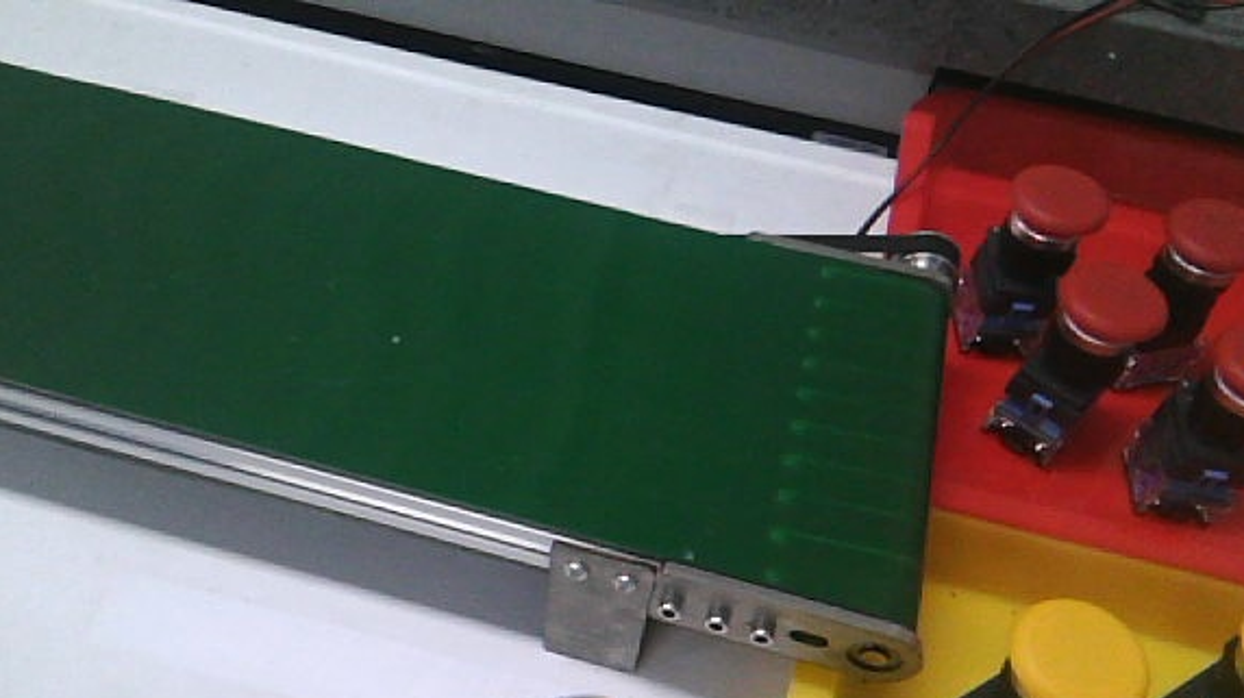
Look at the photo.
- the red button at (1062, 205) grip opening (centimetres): 3
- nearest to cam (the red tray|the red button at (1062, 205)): red button
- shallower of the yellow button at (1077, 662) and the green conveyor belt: yellow button
